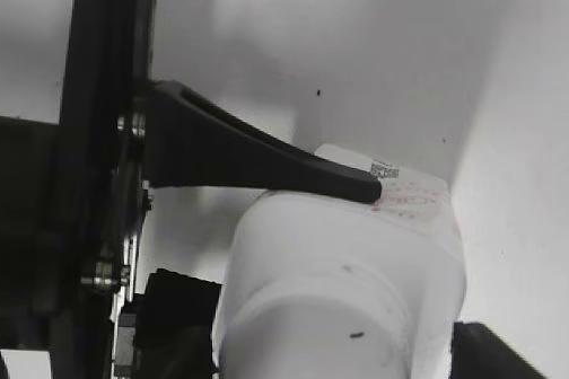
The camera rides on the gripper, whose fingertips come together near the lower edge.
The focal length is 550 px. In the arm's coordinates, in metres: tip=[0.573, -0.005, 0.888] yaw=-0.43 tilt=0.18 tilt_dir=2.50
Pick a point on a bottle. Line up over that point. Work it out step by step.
Bottle: at (341, 301)
Where the gripper would land: (332, 366)
Gap right in the picture ≈ 0.002 m
Gap up in the picture ≈ 0.020 m
Picture right, in the arm's axes = (cos(yaw), sin(yaw)) = (cos(-0.43), sin(-0.43)) = (0.909, -0.417)
Picture up, in the arm's axes = (-sin(yaw), cos(yaw)) = (0.417, 0.909)
Move = gap right × picture right + gap up × picture up = 0.002 × (0.909, -0.417) + 0.020 × (0.417, 0.909) = (0.010, 0.017) m
Target = tip + move = (0.573, -0.005) + (0.010, 0.017) = (0.583, 0.012) m
Distance to move = √(0.010² + 0.017²) = 0.01972 m
Lined up before the move (within 0.02 m)? 0.01972 < 0.02, so yes
